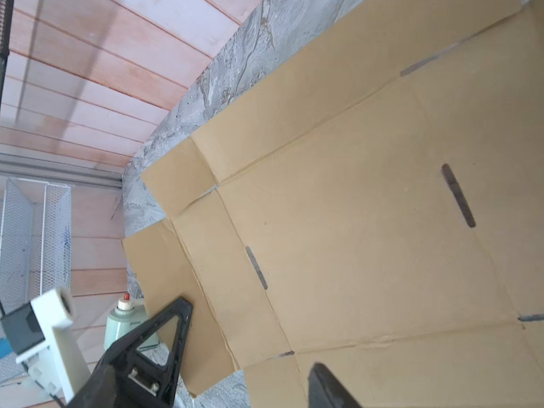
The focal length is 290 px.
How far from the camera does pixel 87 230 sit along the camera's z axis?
62.3 centimetres

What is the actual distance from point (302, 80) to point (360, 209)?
0.097 meters

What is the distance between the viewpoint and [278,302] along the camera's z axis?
258 mm

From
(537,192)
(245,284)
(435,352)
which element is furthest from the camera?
(245,284)

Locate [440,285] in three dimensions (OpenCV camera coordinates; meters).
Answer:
(0.107, 0.052, 0.219)

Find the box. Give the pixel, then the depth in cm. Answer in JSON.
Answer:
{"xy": [354, 230], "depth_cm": 23.1}

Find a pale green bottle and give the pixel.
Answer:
[130, 324]

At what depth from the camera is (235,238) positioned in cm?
25.8

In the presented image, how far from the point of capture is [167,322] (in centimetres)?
23.9

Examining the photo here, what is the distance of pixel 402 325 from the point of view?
229 millimetres

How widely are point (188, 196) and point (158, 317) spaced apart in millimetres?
101

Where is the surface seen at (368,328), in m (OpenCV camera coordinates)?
(0.069, 0.089, 0.236)

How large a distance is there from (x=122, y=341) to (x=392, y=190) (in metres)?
0.232

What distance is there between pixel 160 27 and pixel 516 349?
461mm

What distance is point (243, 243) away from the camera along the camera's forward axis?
10.14 inches

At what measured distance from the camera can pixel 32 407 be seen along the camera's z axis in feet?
1.500

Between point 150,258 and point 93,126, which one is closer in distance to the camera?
point 150,258

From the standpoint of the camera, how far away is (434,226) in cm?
21.6

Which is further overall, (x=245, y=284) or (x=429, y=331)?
(x=245, y=284)
